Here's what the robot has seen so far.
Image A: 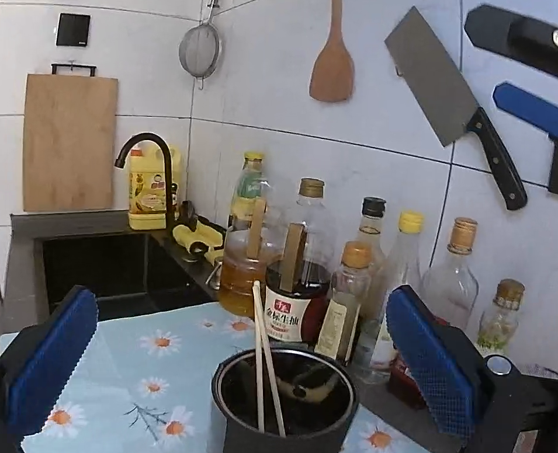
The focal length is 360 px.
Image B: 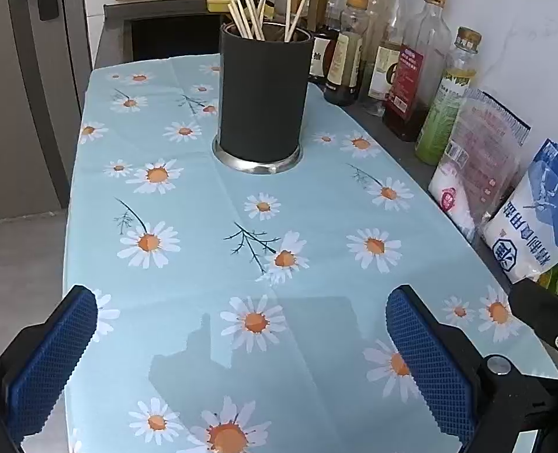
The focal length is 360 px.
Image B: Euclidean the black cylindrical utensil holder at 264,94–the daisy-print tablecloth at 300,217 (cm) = 14
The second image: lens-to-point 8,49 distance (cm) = 84
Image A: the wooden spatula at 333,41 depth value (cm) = 53
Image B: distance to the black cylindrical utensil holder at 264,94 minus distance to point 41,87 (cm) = -63
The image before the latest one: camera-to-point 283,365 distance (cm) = 29
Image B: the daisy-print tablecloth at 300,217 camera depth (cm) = 39
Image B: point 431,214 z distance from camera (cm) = 42
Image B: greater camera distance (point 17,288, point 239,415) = point 17,288
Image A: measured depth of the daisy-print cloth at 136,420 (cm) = 35
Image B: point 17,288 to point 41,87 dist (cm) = 79
